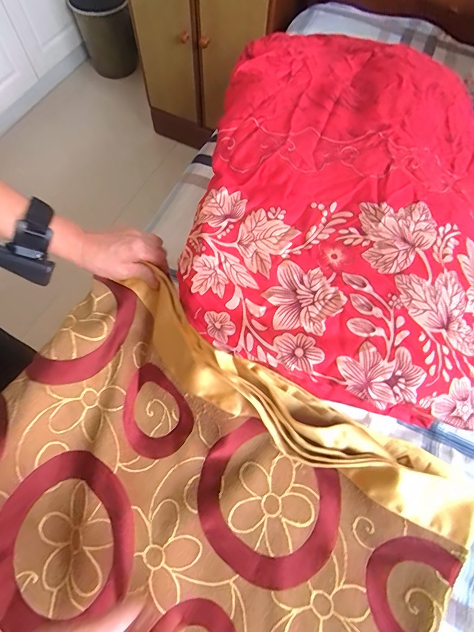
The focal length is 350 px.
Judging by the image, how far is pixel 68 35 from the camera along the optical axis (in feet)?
4.503

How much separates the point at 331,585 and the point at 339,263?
35.1cm

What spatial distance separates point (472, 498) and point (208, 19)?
4.079 ft

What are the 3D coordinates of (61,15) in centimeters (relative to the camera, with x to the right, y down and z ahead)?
(-67.3, -115.3, 131.5)

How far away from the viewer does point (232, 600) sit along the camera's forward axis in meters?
0.375

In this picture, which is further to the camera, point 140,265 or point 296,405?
point 140,265

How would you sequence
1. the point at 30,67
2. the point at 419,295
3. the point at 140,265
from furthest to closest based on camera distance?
1. the point at 30,67
2. the point at 140,265
3. the point at 419,295

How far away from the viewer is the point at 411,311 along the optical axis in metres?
0.337

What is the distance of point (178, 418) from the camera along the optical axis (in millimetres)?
446

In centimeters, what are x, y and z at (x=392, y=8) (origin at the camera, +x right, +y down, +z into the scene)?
(38.3, -75.9, 86.2)

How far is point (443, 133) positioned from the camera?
17.67 inches

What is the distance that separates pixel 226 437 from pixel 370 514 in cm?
18.9

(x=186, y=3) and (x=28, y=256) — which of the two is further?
(x=186, y=3)

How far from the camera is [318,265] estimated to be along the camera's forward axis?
363 mm

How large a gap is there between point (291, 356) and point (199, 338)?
11.0 cm

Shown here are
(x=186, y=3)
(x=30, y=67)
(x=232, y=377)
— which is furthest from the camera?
(x=30, y=67)

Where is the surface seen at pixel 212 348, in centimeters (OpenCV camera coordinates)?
(-2.7, 3.6, 37.7)

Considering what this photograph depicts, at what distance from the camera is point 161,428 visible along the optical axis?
0.445 meters

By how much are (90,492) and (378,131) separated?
545 mm

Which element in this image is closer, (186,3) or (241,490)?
(241,490)

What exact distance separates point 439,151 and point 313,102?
0.174 m

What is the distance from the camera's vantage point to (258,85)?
460 mm

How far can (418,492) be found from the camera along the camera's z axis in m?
0.376
